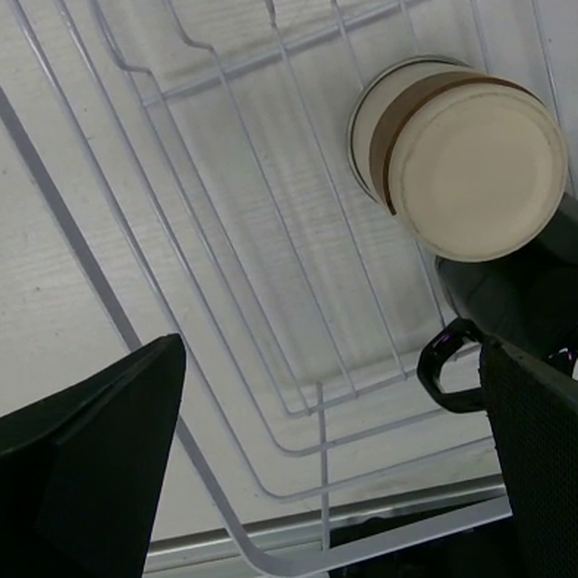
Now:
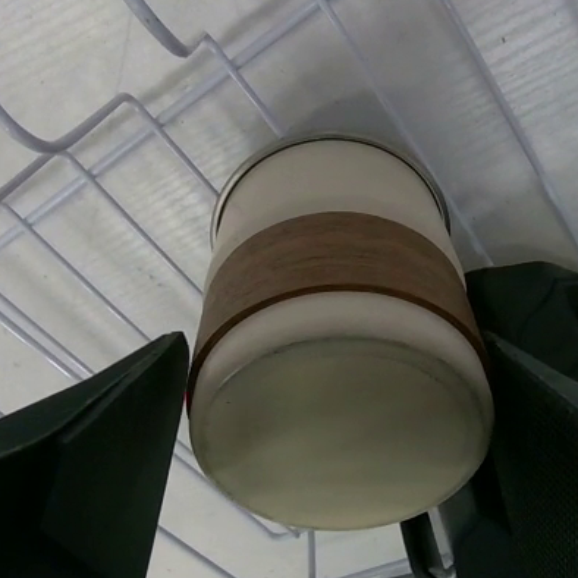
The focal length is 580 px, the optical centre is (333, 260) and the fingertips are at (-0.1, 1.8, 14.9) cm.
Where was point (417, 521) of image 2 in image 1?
[432, 367]
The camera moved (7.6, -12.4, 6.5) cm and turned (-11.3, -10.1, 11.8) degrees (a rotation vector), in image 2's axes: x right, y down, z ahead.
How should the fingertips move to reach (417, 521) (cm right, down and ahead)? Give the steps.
Match in image 1: (432, 367)
Lens distortion: small
With the camera's turn undone = (432, 367) rotated by (11.3, 10.1, -11.8) degrees = (548, 220)
Parallax in y = 220 - 521 = -301 px
Pixels from centre = 220 - 260 = -40 px
Depth = (focal length * move down - pixels from centre * move ahead) / parallax = (580 * (-12.4) - (-40) * 6.5) / (-301) = (-7192 - (-260)) / (-301) = -6932 / (-301) = 23.0 cm
Right of the camera ≈ 3.4 cm
Down from the camera ≈ 10.5 cm
Offset = (right, down, depth) - fingertips = (3.4, 10.5, 23.0) - (-0.1, 1.8, 14.9) = (3.5, 8.7, 8.1) cm
Would the fingertips close on that exact spot? no
